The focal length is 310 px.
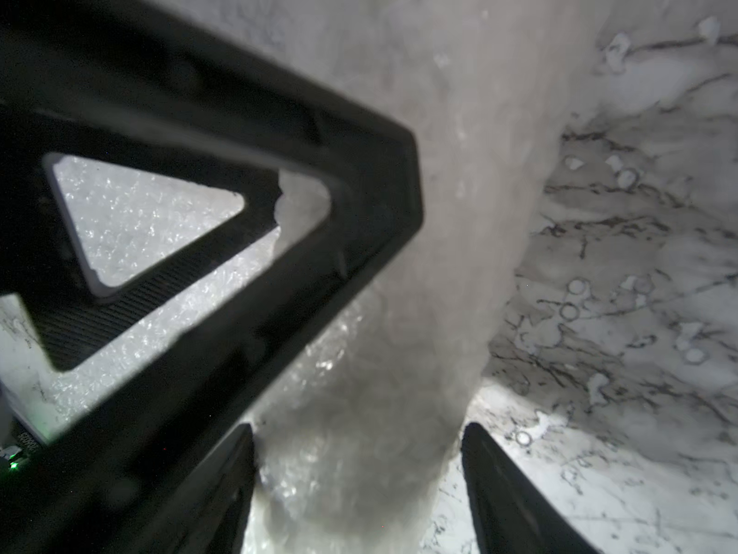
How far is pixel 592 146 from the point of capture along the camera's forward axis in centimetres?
9.4

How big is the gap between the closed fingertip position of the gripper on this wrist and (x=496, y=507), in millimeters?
38

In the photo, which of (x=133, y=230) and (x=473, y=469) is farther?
(x=133, y=230)

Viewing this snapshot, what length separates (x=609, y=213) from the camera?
0.313ft

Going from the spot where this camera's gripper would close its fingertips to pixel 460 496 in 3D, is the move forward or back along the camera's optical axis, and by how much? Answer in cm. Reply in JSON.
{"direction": "forward", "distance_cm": 3.4}

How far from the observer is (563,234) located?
10.1 centimetres

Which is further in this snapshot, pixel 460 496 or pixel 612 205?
pixel 460 496

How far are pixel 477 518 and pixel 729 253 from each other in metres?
0.10

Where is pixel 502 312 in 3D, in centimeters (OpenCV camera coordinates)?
(4.7, 1.2, 11.1)

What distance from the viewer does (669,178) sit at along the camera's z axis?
8.9 centimetres

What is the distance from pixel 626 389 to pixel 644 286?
0.105 ft

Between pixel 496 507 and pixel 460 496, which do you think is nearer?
pixel 496 507

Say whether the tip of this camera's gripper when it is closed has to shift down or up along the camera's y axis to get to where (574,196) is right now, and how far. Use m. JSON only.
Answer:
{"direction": "up", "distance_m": 0.072}

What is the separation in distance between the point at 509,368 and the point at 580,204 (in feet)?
0.18

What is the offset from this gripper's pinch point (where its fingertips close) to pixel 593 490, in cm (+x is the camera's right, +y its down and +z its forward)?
(8.0, 2.1, 1.5)

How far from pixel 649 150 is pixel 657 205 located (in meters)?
0.01

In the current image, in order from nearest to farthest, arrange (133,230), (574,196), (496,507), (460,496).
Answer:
(496,507) → (574,196) → (460,496) → (133,230)

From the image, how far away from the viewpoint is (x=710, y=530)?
0.10 metres

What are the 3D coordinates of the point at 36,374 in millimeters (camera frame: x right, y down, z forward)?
(-289, 79, 264)

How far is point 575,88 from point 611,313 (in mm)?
65

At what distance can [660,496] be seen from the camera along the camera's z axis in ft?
0.34

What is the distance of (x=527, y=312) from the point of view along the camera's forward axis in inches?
4.29

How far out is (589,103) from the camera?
0.304 ft

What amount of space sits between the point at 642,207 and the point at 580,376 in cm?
5.3

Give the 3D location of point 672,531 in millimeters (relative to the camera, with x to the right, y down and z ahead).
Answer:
(98, 77, 105)

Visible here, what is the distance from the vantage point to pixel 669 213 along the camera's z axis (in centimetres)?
9.1

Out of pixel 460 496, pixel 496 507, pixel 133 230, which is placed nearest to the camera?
pixel 496 507
